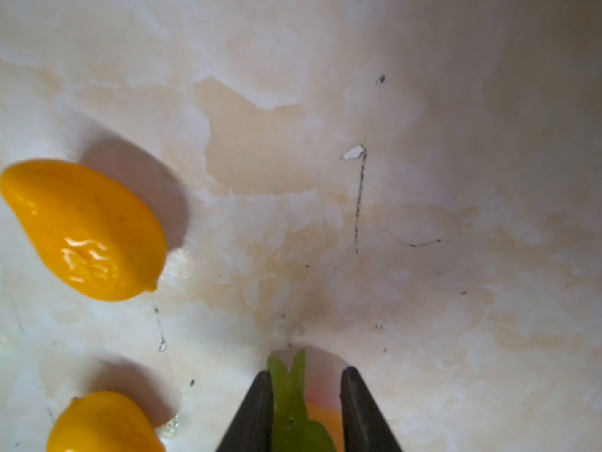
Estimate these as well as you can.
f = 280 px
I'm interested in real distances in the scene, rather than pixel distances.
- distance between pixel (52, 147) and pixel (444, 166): 118 mm
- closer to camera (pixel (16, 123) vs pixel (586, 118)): pixel (16, 123)
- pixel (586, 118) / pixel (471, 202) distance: 47 mm
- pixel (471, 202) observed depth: 101 mm
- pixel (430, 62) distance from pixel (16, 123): 116 mm
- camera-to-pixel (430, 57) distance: 84 mm
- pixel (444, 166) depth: 96 mm
